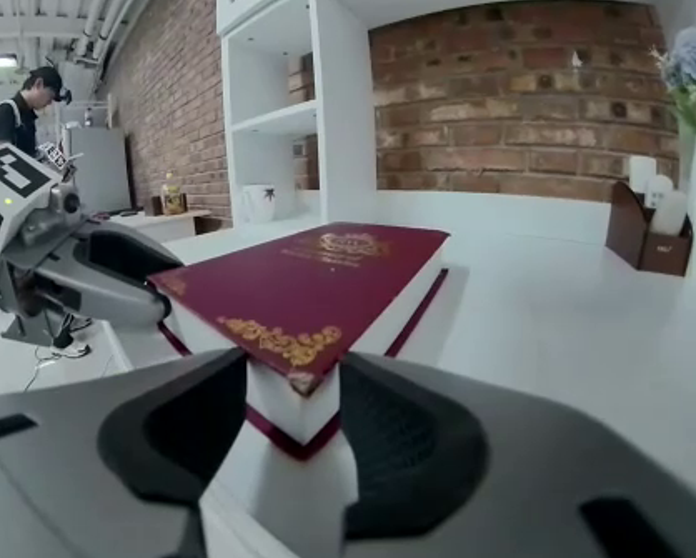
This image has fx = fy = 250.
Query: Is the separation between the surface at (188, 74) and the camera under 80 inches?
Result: yes
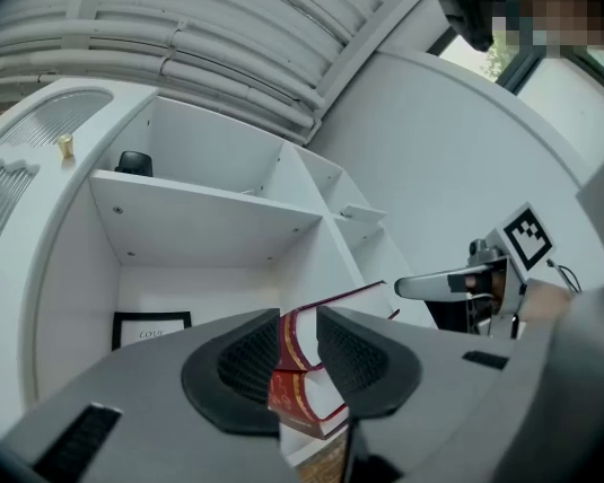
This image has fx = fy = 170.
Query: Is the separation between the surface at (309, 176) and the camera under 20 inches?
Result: yes
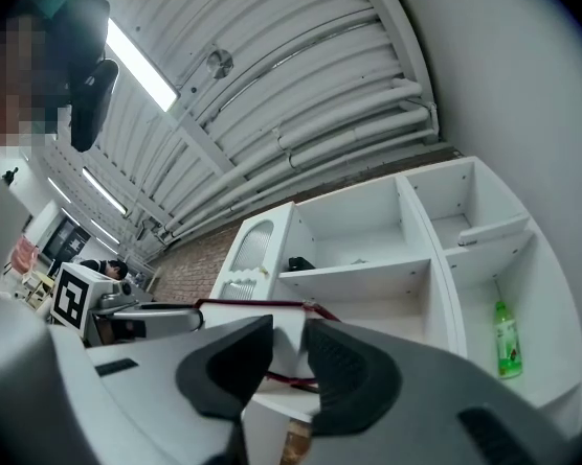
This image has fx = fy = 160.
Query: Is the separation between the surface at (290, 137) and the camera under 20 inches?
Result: no
